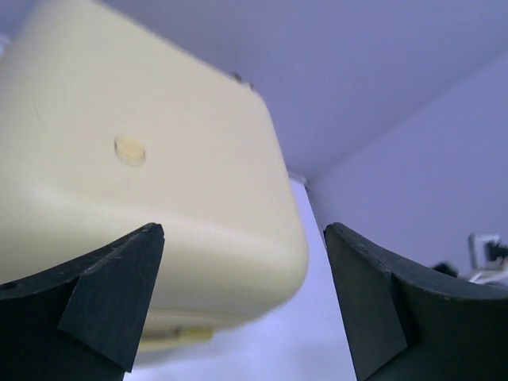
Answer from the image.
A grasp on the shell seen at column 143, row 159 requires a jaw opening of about 0.026 metres.
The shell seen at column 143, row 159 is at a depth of 0.270 metres.
